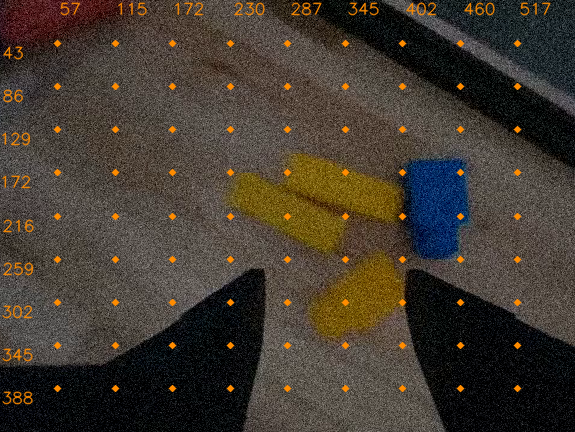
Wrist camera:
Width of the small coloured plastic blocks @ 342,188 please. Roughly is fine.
1 inch
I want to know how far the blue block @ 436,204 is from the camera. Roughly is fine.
9 inches
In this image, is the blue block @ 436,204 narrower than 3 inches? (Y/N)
Y
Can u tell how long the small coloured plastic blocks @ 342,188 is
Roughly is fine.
3 inches
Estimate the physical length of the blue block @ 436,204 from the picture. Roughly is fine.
2 inches
